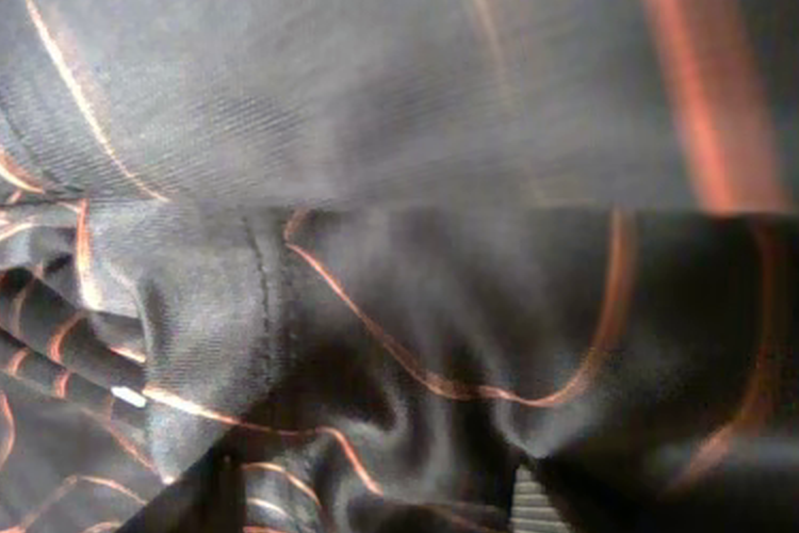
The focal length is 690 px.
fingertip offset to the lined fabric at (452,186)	0.8 cm to the right, then 4.5 cm up, then 0.0 cm back.
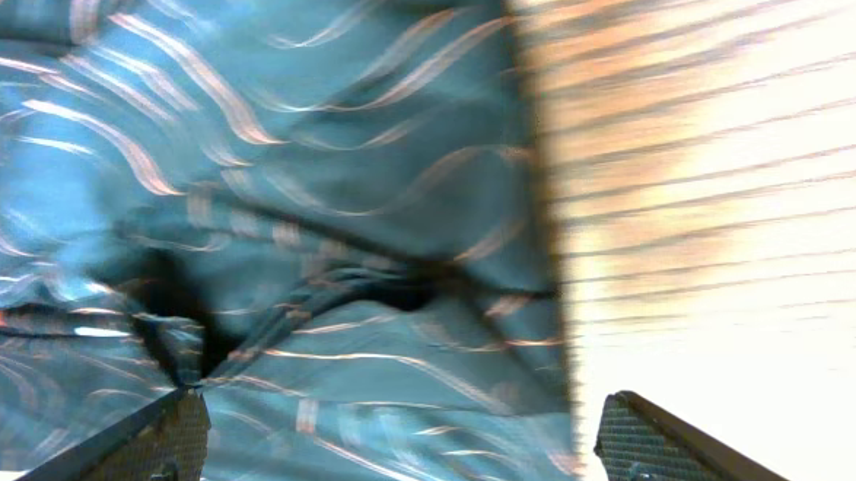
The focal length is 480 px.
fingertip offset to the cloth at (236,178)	5.7 cm to the left, then 2.4 cm up, then 8.4 cm forward.
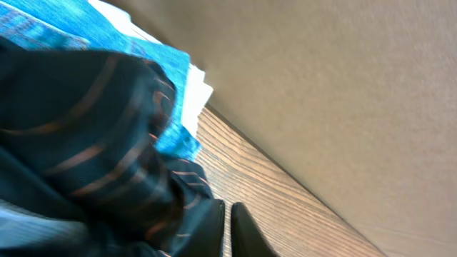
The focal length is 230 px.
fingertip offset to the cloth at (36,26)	11.0 cm to the left, then 6.7 cm up, then 7.4 cm forward.
